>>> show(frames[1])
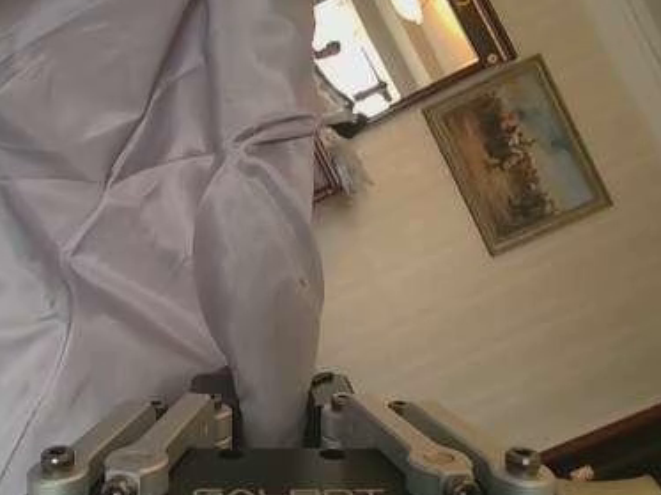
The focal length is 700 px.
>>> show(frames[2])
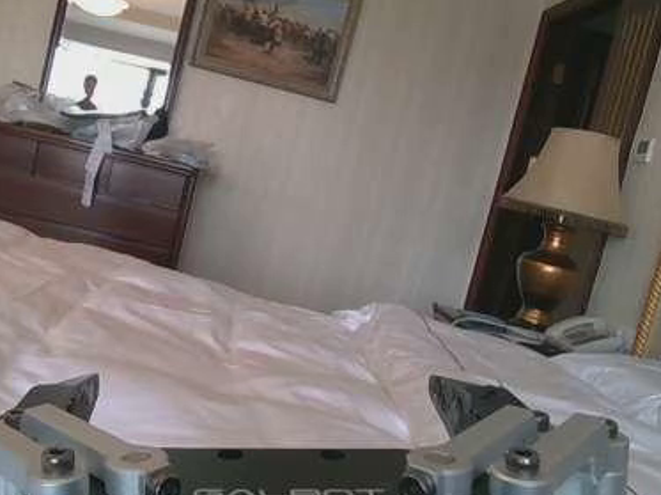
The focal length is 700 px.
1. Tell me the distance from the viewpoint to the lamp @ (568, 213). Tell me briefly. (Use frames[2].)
Roughly 2.50 meters from the viewpoint.
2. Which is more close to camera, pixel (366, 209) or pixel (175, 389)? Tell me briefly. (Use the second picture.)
The nearer one is pixel (175, 389).
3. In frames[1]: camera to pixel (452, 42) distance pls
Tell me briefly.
Roughly 3.53 meters from the viewpoint.
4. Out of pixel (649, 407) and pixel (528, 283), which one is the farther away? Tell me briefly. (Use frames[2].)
That would be pixel (528, 283).
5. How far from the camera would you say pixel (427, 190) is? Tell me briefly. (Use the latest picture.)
Roughly 3.95 meters.
